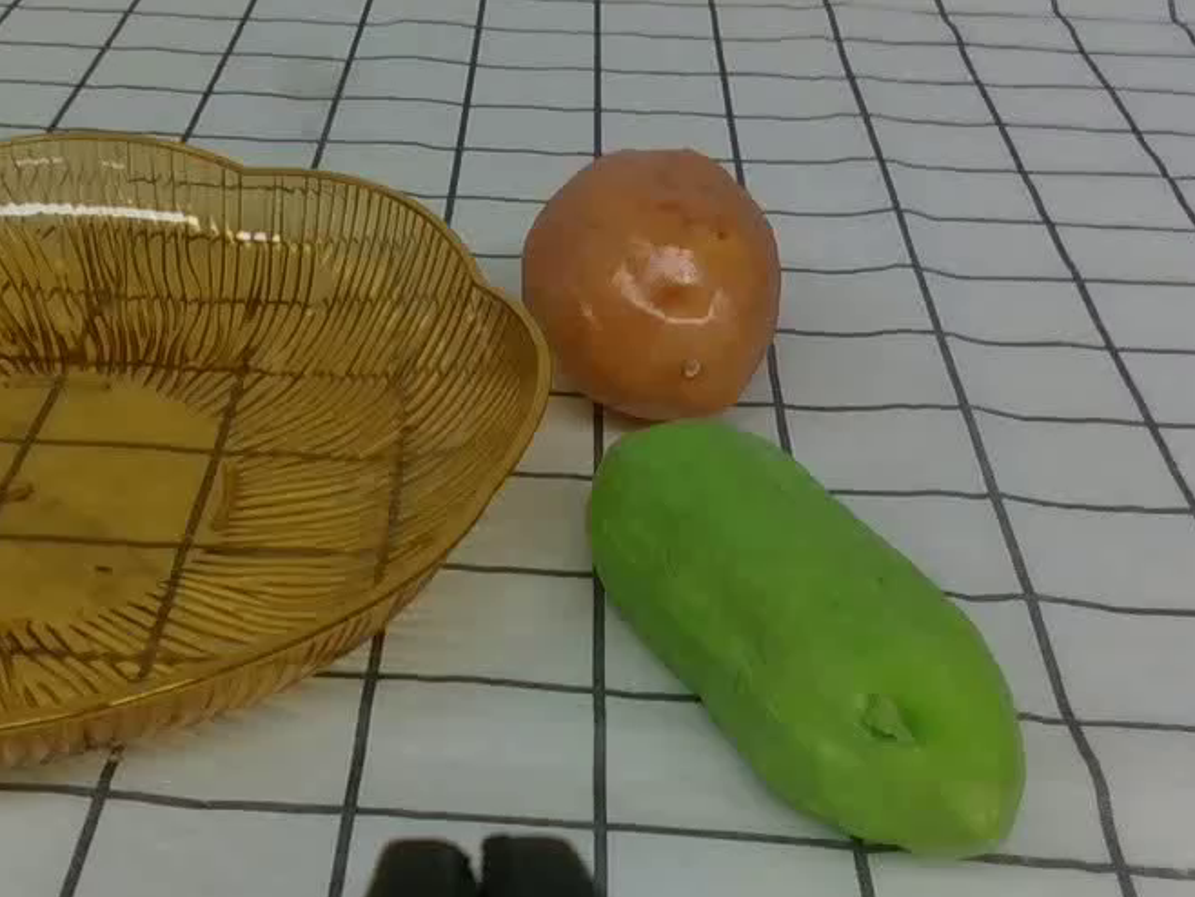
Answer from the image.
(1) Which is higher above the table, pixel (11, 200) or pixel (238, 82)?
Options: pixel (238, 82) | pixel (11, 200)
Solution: pixel (11, 200)
